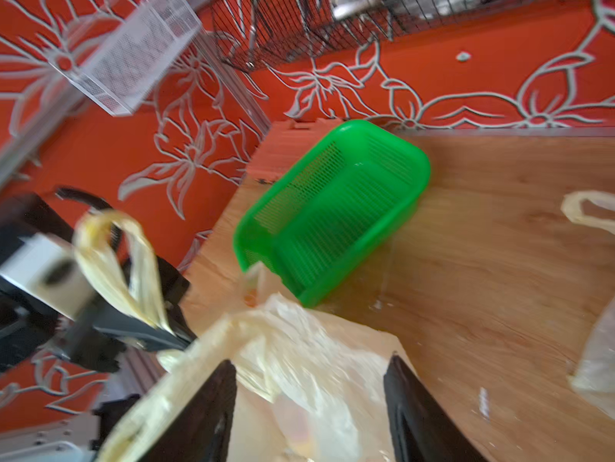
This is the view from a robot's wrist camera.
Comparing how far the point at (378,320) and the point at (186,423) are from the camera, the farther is the point at (378,320).
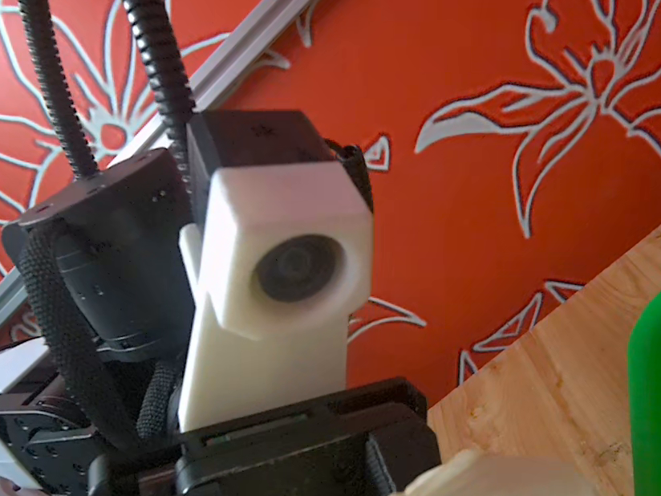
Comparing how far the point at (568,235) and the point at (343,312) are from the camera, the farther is the point at (568,235).
